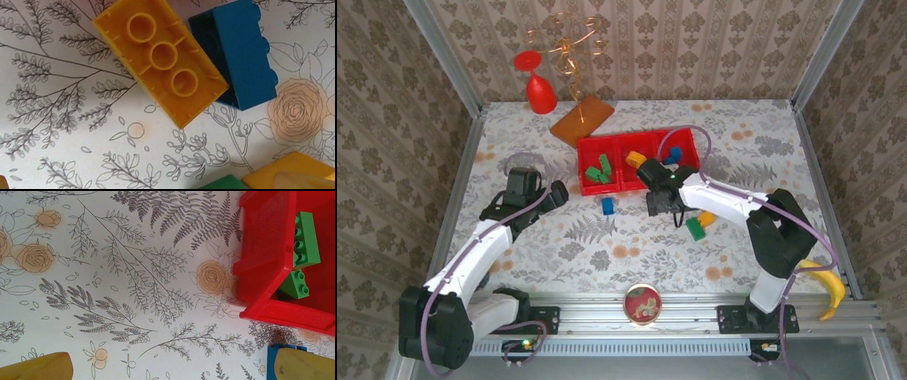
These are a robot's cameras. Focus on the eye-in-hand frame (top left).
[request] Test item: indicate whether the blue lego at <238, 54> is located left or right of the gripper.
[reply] Right
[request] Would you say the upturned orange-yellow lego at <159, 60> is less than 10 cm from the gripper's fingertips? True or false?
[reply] True
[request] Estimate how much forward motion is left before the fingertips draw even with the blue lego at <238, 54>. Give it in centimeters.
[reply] 4.9 cm
